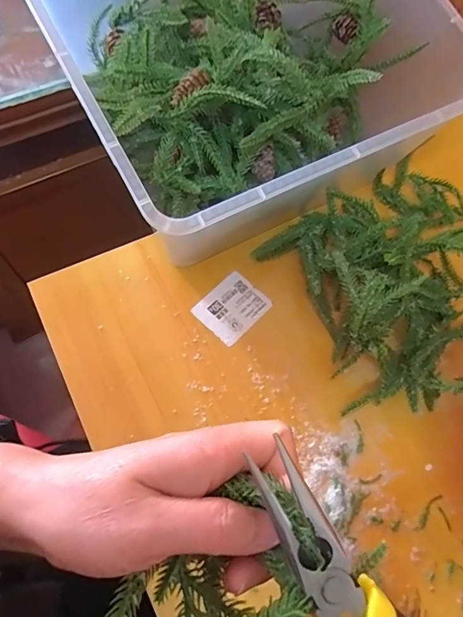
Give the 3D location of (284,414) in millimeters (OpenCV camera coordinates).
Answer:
(43, 86, 358)

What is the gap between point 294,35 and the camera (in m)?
0.42

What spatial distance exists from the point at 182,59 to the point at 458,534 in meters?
0.45

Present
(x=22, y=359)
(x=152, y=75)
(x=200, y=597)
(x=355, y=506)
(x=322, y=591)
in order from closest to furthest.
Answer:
(x=322, y=591) < (x=200, y=597) < (x=355, y=506) < (x=152, y=75) < (x=22, y=359)

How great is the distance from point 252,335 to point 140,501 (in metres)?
0.23

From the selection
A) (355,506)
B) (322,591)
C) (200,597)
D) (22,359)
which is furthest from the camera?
(22,359)

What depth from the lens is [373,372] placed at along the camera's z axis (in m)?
0.38

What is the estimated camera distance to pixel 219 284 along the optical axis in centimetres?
40.3

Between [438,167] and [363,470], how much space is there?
35.5cm

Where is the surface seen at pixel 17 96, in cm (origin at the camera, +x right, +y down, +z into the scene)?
(-21.7, -21.6, 44.7)

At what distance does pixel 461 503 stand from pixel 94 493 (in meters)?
0.30

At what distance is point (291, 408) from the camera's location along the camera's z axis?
0.36 metres

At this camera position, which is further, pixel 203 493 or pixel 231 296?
pixel 231 296

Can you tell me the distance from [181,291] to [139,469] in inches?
9.64

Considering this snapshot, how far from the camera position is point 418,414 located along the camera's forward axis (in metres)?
0.36

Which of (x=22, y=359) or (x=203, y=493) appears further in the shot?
(x=22, y=359)

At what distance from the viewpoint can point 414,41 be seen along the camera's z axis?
1.214ft

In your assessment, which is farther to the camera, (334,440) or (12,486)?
(334,440)

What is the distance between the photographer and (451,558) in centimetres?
32.2

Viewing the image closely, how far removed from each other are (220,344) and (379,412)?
143 millimetres

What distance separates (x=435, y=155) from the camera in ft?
1.63

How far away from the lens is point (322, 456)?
13.55 inches

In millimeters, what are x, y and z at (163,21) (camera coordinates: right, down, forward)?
(-58, -243, 373)
